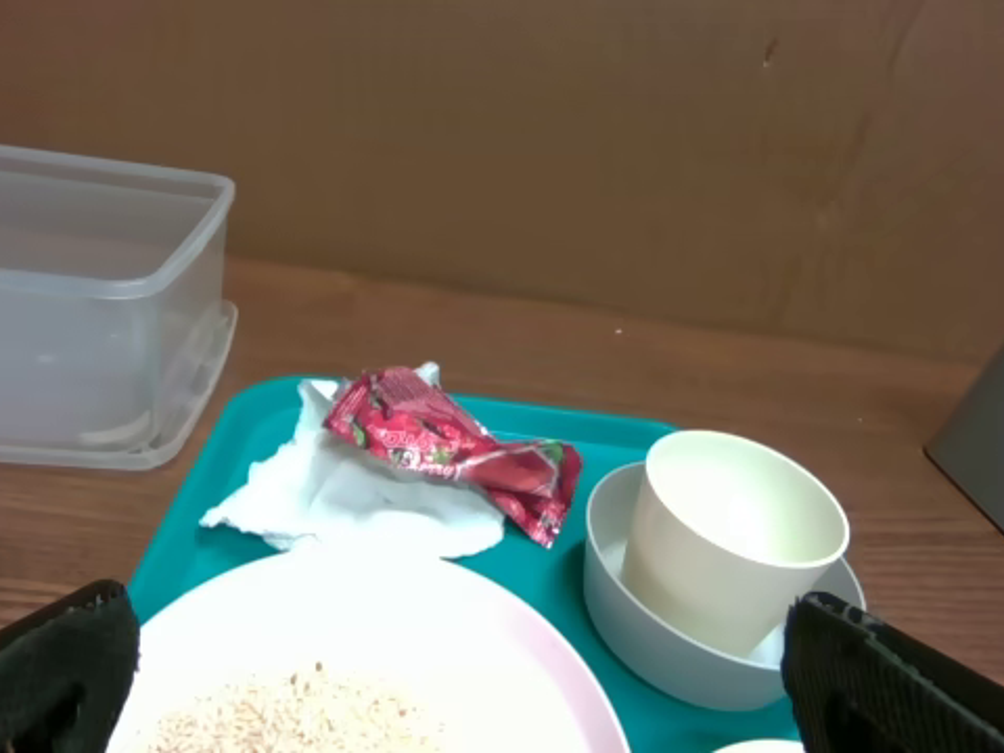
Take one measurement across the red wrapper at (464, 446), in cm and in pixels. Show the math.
Real span ≈ 13.5 cm
Endpoints: (347, 385), (569, 502)
Span in pixels = √((569 - 347)² + (502 - 385)²) = 251 px
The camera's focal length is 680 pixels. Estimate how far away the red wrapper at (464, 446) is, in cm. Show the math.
Distance from the camera = focal length × real span / span in pixels = 680 × 13.5 / 251 = 36.6 cm
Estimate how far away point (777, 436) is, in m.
0.485
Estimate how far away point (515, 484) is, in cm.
35.1
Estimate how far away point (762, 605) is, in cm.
25.4
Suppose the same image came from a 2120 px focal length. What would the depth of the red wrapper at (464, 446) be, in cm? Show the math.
Distance from the camera = focal length × real span / span in pixels = 2120 × 13.5 / 251 = 114.0 cm
